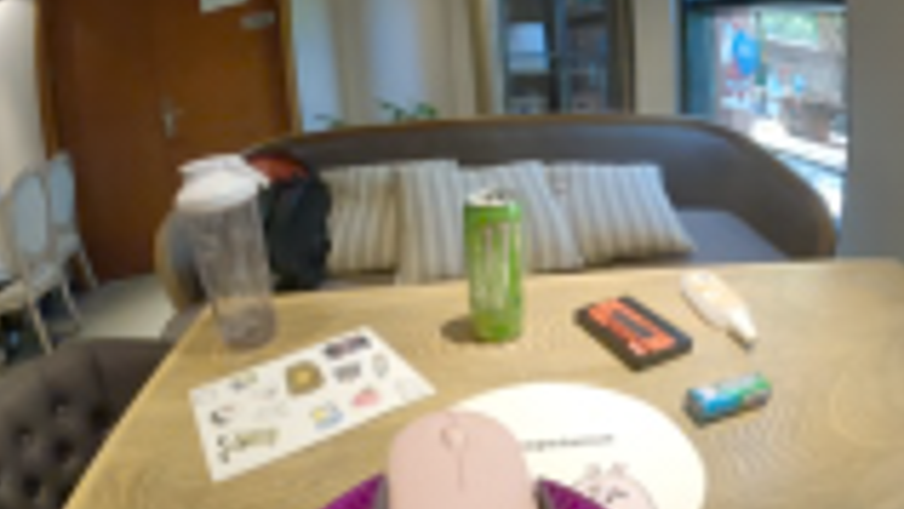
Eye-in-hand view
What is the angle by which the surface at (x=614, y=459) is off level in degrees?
Approx. 1°.
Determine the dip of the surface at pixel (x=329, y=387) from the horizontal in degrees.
Approx. 0°.
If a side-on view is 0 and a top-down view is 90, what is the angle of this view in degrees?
Approx. 22°.
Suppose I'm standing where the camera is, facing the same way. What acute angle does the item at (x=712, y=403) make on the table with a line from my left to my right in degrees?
Approx. 3°.
